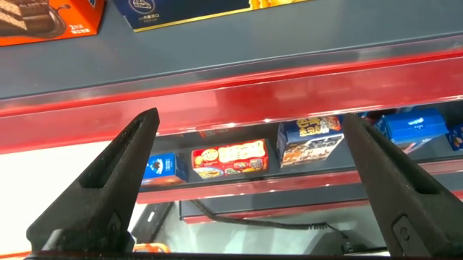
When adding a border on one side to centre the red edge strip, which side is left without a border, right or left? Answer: Left
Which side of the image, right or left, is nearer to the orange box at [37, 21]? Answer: Left
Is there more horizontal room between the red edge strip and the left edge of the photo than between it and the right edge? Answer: Yes
